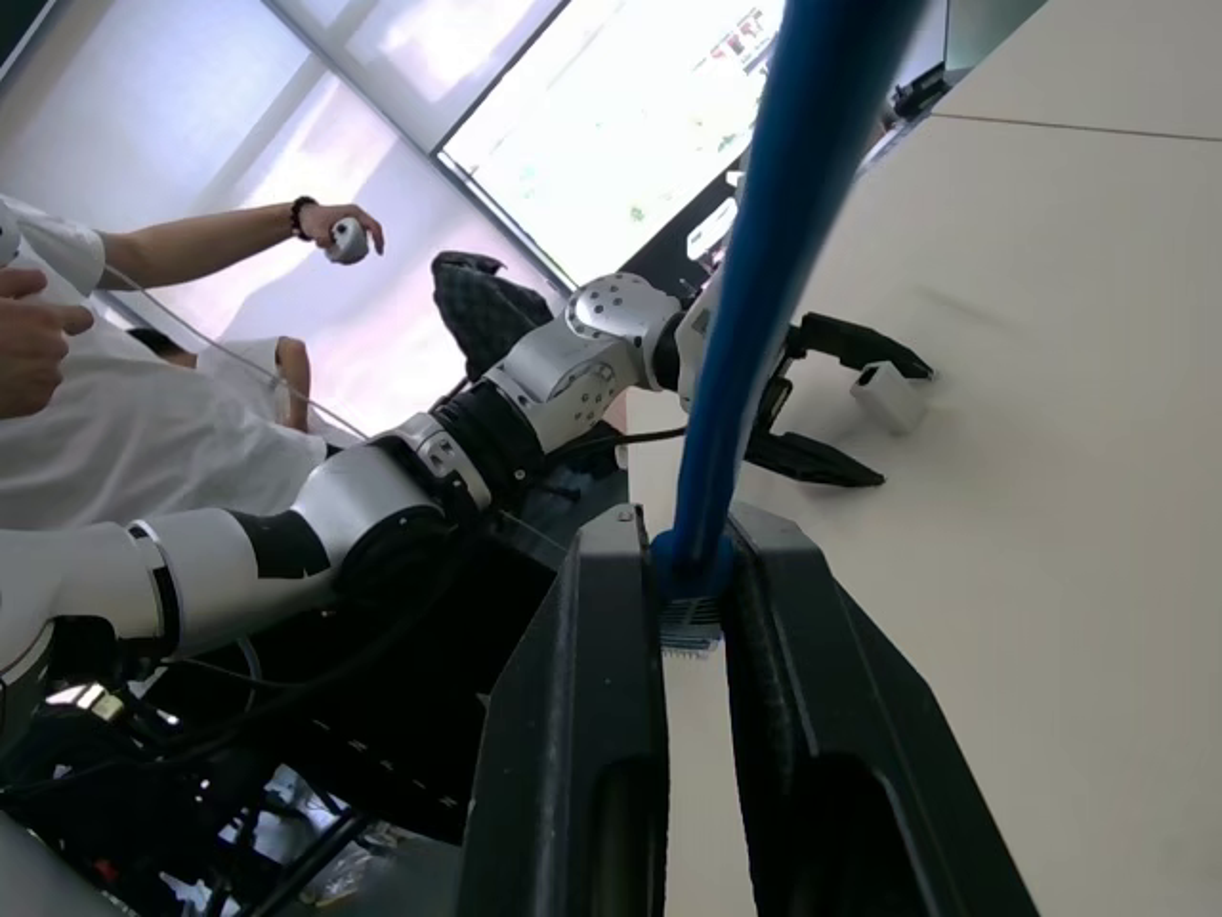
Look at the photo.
the coupler length: 4cm
